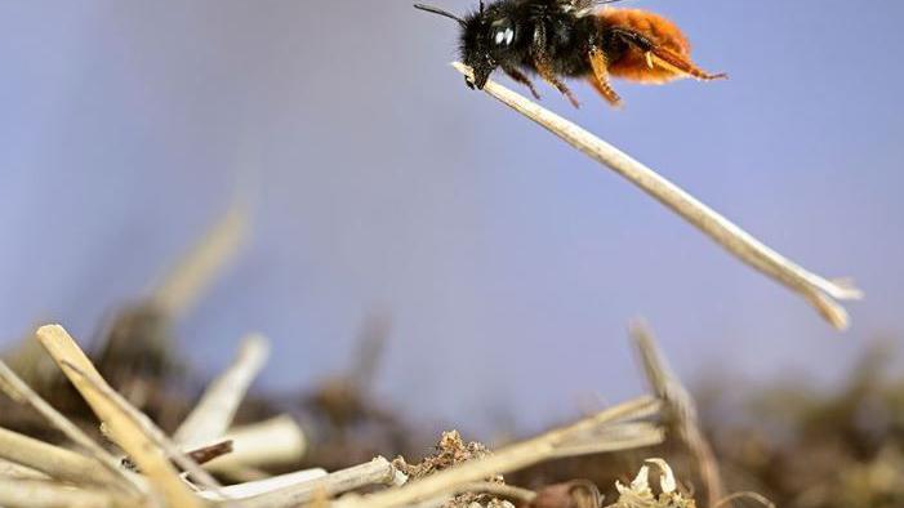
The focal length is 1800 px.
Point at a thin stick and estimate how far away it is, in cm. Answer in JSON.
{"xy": [685, 209], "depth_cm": 7.2}
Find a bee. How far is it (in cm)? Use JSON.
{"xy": [583, 16], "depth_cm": 9.4}
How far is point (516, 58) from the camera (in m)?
0.094
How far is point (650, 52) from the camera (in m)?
0.092
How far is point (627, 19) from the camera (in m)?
0.093
